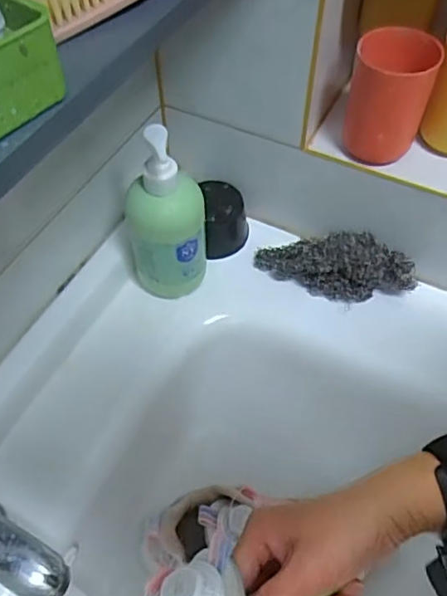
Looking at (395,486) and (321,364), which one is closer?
(395,486)

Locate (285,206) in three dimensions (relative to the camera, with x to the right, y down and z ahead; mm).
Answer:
(68, -100, 610)

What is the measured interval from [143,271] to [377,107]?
0.846 ft

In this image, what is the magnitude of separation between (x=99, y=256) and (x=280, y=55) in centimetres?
25.4

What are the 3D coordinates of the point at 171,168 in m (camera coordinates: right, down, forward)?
(-0.043, -0.107, 0.463)

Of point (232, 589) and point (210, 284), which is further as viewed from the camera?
point (210, 284)

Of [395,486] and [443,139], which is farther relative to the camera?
[443,139]

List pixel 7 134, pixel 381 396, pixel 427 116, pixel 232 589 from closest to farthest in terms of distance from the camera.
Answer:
1. pixel 7 134
2. pixel 232 589
3. pixel 427 116
4. pixel 381 396

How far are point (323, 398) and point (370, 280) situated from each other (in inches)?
5.09

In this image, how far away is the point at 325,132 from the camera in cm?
53.5

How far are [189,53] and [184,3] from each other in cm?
16.4

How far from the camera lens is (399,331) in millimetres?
561

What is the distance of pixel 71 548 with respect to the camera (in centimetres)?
47.5

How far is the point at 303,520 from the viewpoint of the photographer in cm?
34.8

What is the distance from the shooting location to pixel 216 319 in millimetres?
584

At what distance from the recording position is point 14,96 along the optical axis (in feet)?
0.81

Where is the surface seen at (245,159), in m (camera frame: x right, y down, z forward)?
(0.022, -0.144, 0.581)

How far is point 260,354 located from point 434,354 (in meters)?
0.17

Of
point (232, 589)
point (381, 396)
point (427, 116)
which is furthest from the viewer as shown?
point (381, 396)

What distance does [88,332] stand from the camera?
55.1 cm

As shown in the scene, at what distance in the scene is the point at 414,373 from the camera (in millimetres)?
555

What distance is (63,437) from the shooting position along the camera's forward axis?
519 millimetres

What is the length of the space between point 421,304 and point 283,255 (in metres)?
0.15
